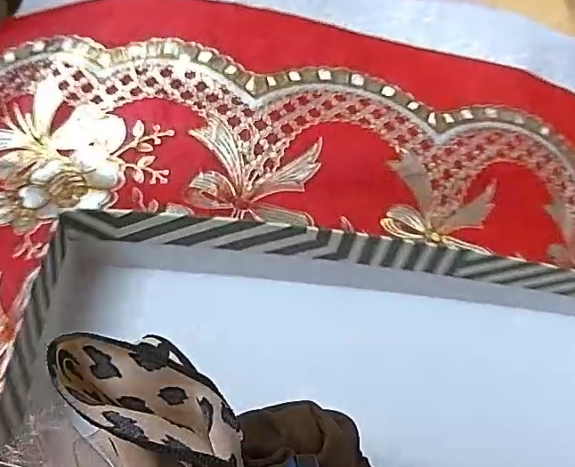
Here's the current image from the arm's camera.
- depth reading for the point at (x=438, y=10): 35.7 cm.
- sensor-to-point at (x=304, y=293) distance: 25.1 cm.
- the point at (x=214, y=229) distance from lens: 22.9 cm.
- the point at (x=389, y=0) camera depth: 35.7 cm.
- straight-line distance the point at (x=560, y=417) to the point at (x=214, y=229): 18.9 cm.
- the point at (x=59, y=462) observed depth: 11.9 cm.
